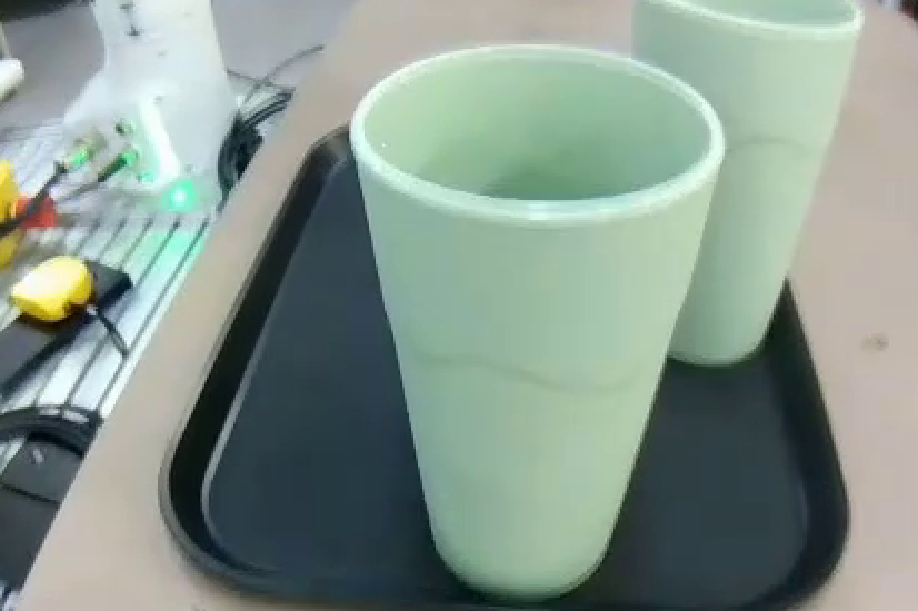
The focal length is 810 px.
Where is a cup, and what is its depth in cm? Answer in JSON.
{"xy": [539, 178], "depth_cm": 22.8}
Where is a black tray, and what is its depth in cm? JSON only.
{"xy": [292, 496], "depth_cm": 30.7}
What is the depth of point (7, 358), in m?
0.588
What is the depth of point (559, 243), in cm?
15.3
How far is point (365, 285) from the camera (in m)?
0.394
